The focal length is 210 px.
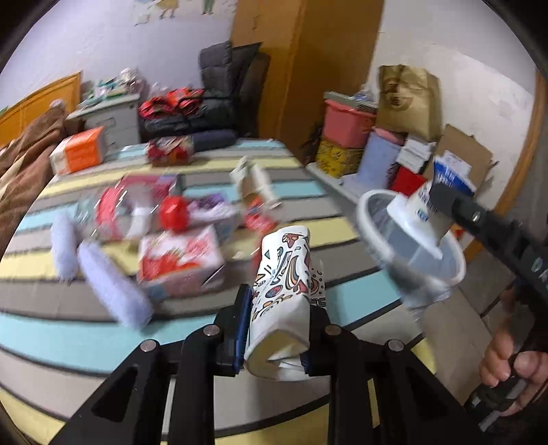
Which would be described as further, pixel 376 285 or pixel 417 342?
pixel 376 285

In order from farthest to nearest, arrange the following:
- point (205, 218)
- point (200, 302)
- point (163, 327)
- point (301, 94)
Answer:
point (301, 94) → point (205, 218) → point (200, 302) → point (163, 327)

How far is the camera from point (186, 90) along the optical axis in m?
0.874

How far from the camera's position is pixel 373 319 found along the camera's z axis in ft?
0.605

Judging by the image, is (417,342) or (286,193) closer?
(417,342)

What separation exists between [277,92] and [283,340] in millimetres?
988

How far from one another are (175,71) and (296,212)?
4.734 feet

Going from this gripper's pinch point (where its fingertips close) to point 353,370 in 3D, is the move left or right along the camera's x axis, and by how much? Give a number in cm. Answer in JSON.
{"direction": "right", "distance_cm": 2.7}

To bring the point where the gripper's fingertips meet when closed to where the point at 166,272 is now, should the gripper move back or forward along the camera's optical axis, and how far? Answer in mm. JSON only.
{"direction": "forward", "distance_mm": 22}

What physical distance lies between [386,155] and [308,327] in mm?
957

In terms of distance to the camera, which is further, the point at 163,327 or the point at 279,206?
the point at 279,206

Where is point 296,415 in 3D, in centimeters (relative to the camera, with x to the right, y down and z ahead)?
(1.9, 13.3, 11.3)

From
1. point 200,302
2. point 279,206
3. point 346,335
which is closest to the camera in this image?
point 346,335

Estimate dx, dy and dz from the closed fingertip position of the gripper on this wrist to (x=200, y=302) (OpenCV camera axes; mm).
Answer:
(-62, 23, 43)

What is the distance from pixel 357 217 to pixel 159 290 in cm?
28.7

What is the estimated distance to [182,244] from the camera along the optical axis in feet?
0.574

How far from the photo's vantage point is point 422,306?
0.760 ft

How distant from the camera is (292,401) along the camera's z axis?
12.2 centimetres

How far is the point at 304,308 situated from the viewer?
84mm

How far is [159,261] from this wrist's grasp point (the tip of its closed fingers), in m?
0.099

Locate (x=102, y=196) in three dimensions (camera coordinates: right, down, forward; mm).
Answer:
(-164, -38, 155)

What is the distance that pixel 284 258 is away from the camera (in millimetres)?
103

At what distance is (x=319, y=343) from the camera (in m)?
0.075

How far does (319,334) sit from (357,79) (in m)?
1.254

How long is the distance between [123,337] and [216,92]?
41.31 inches

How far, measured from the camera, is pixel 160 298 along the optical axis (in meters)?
0.161

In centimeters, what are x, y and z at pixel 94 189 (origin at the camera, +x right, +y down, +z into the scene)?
(-30.4, -8.0, 26.1)
